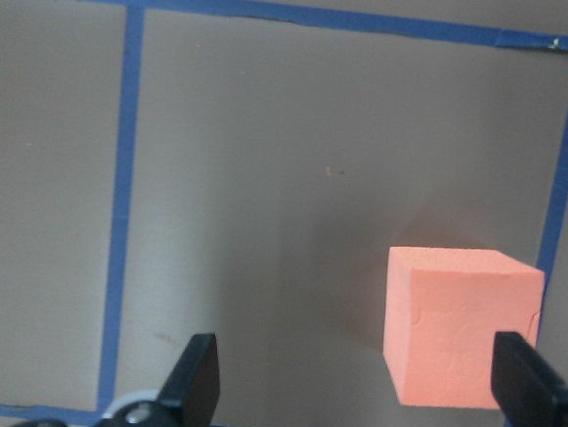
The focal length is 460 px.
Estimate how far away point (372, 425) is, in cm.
27.4
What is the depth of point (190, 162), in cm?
25.3
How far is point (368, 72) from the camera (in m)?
0.245
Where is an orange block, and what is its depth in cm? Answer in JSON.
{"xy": [451, 296], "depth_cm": 20.0}
